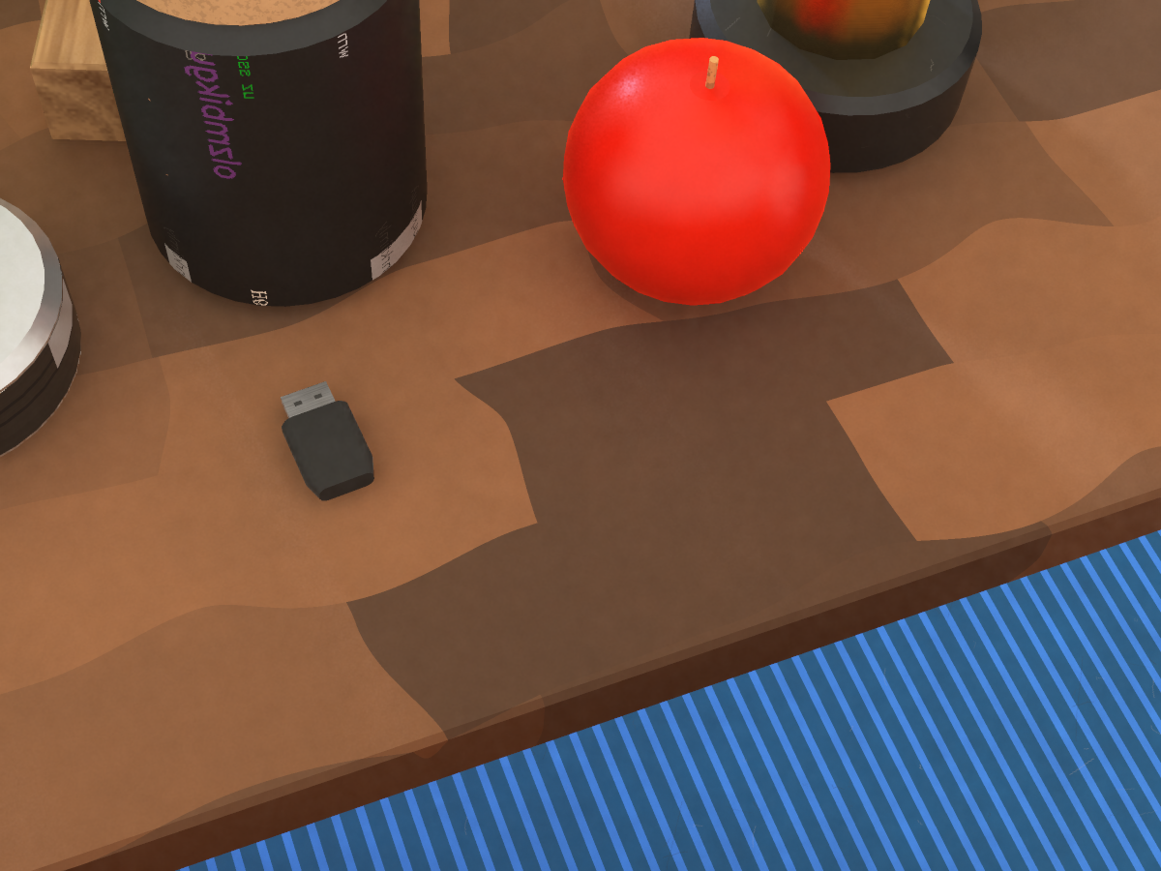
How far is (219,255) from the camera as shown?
0.493 meters

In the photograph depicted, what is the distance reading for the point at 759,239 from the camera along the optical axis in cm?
47.9

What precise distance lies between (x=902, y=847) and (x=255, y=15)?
3.555ft

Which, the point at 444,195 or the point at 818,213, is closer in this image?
the point at 818,213

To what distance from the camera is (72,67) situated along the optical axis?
0.520 metres

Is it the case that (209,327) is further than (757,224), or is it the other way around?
(209,327)

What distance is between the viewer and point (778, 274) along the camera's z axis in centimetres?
50.2

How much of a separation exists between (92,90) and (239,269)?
85 mm

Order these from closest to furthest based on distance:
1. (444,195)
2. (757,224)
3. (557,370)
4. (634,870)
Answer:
(757,224) → (557,370) → (444,195) → (634,870)

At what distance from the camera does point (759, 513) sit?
0.487m

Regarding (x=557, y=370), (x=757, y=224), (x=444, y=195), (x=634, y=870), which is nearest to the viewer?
(x=757, y=224)

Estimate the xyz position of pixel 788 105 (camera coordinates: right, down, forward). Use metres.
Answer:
(0.059, -0.093, 0.480)

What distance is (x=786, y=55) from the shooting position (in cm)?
53.6

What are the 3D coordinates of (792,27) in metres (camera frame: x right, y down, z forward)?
(0.067, -0.128, 0.534)

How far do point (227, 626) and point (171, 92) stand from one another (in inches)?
5.60

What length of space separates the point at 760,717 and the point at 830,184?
35.83 inches

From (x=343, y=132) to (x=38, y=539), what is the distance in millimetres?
141

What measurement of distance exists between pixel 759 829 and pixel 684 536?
0.925 m

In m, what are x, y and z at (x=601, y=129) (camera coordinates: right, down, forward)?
(0.006, -0.087, 0.481)

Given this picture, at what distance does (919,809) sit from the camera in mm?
1370

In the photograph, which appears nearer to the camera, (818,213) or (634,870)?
(818,213)

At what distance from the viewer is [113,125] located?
54.1 cm

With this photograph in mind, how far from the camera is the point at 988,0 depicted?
60.4 centimetres
